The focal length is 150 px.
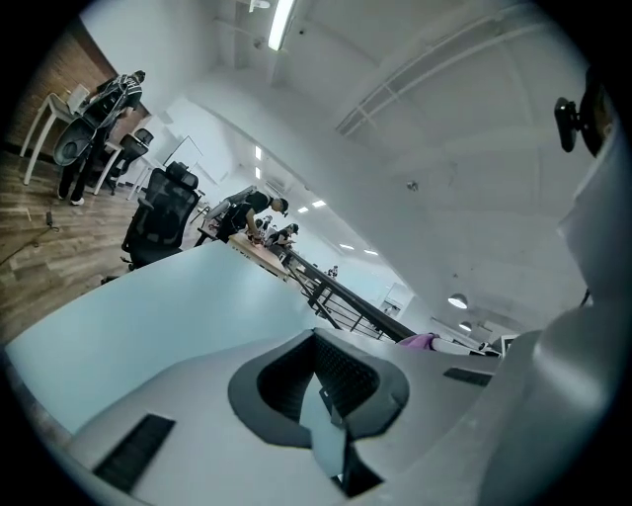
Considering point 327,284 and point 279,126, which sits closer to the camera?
point 327,284

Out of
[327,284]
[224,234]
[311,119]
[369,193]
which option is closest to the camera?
[327,284]

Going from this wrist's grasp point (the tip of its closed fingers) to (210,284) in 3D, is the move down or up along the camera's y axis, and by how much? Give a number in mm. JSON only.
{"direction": "down", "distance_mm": 55}

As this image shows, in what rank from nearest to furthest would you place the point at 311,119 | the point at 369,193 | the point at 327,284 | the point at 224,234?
the point at 327,284 → the point at 224,234 → the point at 311,119 → the point at 369,193

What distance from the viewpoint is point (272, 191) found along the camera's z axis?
20.605 feet

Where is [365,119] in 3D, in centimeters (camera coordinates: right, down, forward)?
(88.6, -238.9, 204.5)

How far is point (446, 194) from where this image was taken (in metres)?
2.235

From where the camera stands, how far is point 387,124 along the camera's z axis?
196.2cm

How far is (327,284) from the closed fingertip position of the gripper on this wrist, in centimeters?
114.5

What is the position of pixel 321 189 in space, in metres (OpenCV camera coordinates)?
(0.098, -1.183, 2.631)

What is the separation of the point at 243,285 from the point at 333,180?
2.630 m

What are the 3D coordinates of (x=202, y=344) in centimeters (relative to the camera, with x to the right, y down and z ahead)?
(-23.1, 18.7, 23.1)

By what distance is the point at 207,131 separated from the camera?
2.865m

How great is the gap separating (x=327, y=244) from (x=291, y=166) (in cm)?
443.4

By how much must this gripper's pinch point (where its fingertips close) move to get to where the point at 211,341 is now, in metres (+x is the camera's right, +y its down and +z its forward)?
(-0.234, 0.139, 0.145)

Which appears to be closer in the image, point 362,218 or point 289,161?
point 289,161

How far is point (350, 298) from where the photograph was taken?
3.011ft

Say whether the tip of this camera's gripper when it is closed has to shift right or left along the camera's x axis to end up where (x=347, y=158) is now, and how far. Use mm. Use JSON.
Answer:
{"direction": "right", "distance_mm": 609}

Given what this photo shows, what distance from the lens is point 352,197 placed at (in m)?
2.877

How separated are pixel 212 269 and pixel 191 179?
3.913 ft

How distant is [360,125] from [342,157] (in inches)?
28.90

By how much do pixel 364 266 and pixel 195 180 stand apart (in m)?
6.014

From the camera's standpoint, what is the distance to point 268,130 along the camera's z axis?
2.107 m

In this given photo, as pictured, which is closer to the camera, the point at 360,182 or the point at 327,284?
the point at 327,284

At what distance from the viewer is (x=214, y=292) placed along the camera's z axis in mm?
428

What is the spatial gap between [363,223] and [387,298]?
11.691 ft

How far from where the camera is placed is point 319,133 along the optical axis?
238.4cm
